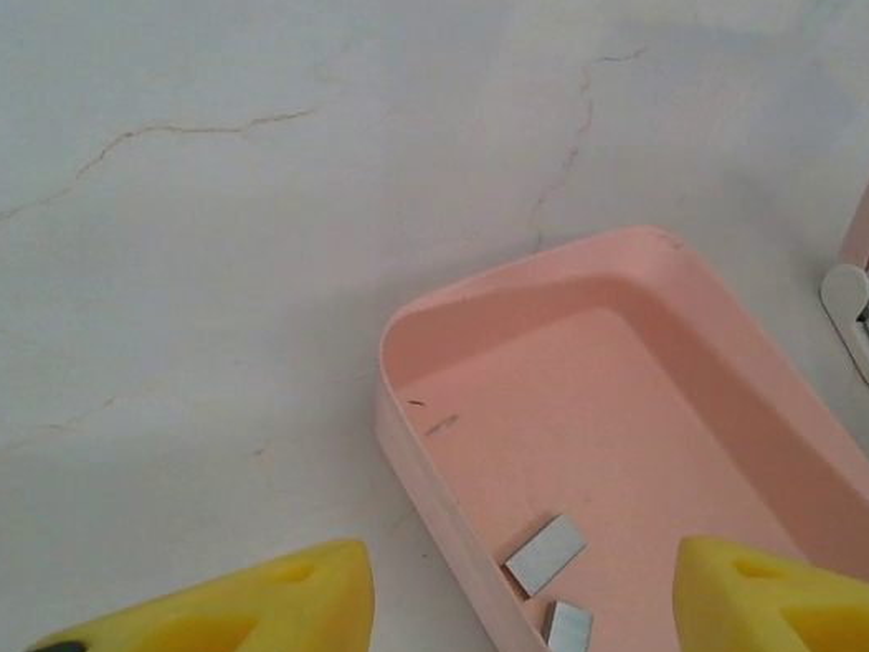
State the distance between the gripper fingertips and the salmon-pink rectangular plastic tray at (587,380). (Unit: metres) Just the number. 0.151
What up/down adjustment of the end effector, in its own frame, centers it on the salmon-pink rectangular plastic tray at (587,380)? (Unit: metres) 0.050 down
